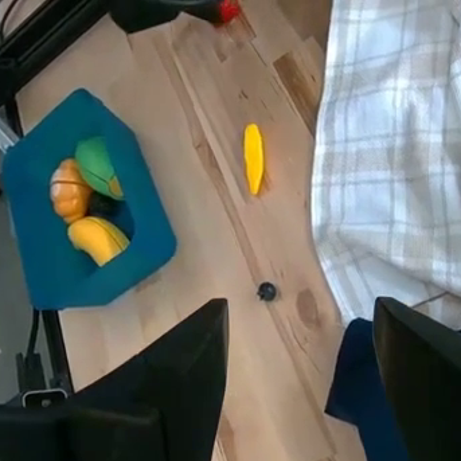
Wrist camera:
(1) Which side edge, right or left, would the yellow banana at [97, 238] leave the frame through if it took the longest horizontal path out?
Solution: right
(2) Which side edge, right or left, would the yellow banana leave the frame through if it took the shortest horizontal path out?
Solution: left
